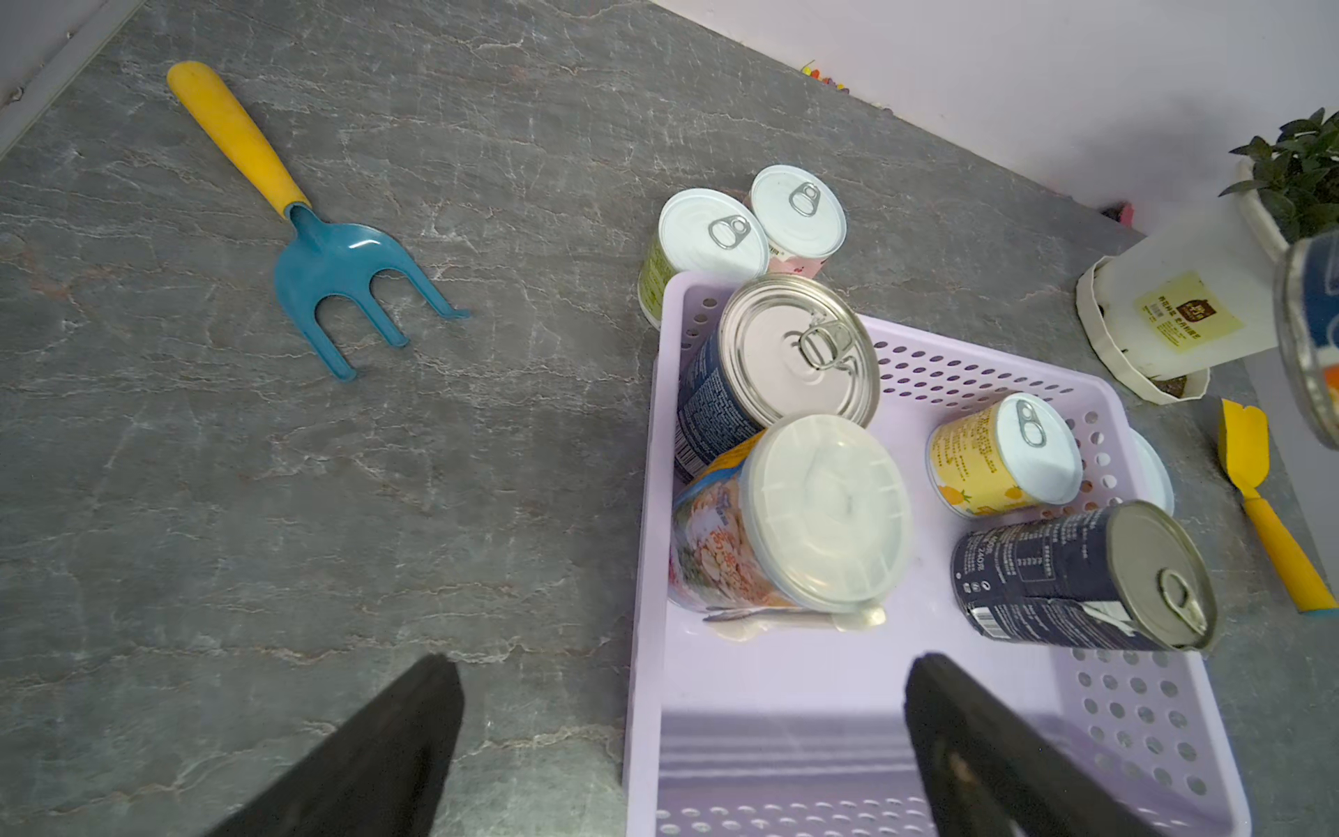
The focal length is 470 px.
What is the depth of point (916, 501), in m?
0.352
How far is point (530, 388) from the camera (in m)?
0.294
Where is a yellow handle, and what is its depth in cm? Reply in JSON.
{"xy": [197, 85], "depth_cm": 27.2}
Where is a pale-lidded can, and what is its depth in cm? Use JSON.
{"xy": [708, 236], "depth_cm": 29.8}
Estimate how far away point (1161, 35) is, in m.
0.461
